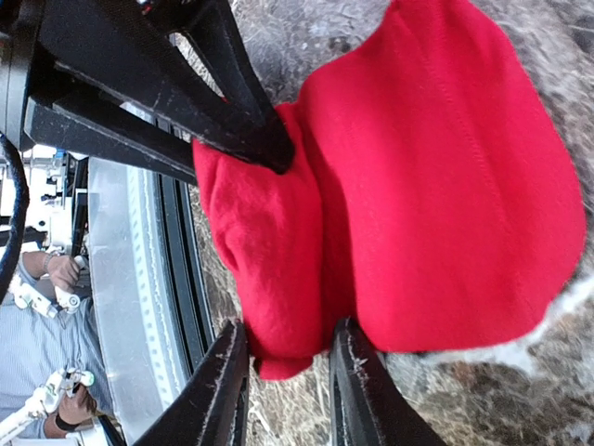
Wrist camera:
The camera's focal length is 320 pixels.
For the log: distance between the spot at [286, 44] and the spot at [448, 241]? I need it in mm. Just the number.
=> 96
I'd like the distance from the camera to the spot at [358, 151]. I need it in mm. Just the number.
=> 78
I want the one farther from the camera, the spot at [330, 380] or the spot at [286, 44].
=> spot at [286, 44]
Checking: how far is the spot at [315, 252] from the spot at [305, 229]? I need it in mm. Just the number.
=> 7
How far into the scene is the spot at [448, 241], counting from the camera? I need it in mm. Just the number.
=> 63
